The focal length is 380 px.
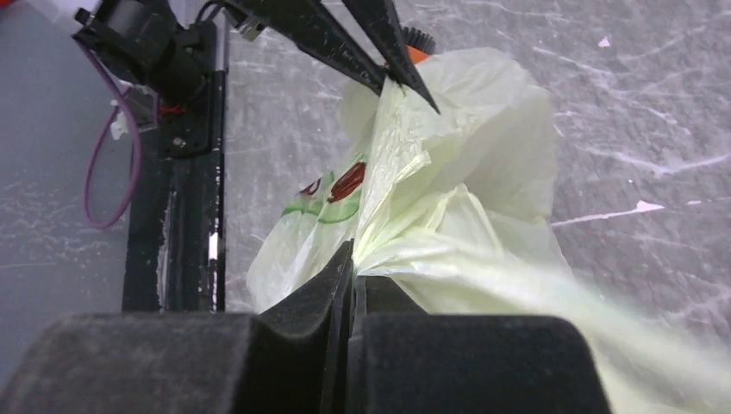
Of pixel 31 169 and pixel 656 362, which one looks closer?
pixel 656 362

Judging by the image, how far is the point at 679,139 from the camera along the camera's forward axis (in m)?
0.34

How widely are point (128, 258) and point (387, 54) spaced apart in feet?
1.39

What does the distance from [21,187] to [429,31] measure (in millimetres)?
580

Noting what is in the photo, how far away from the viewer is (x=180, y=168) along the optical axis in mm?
456

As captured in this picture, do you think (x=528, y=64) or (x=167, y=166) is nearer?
(x=528, y=64)

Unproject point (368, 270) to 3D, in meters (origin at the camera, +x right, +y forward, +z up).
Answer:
(-0.001, 0.114, -0.020)

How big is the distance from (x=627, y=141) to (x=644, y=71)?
0.257 ft

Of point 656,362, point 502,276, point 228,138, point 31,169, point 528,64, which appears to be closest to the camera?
point 502,276

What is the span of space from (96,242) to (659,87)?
25.27 inches

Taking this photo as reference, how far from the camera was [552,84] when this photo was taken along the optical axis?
385 millimetres

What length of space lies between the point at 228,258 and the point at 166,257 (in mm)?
77

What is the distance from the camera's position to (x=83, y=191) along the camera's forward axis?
478mm

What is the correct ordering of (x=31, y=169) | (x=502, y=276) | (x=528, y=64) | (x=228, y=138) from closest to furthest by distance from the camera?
(x=502, y=276) < (x=528, y=64) < (x=228, y=138) < (x=31, y=169)

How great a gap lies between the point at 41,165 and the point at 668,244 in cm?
74.3

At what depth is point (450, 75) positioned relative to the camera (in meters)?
0.18

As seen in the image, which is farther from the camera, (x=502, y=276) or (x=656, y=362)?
(x=656, y=362)

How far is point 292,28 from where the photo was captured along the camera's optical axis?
0.13m

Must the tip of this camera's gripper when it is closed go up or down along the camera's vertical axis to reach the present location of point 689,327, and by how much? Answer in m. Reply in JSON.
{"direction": "down", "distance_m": 0.081}

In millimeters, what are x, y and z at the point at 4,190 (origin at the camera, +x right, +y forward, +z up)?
(-509, 513, 21)

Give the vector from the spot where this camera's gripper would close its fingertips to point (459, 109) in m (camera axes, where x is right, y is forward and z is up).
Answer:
(0.045, 0.020, 0.062)

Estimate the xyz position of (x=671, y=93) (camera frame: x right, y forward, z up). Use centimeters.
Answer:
(28.8, 35.6, 10.7)

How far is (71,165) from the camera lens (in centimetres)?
49.7

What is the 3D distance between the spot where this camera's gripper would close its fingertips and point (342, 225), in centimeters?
1.6

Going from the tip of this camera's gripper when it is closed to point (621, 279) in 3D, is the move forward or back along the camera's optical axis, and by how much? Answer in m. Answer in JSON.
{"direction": "forward", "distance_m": 0.171}

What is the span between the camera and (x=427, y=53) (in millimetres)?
419

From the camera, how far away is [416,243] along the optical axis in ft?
0.42
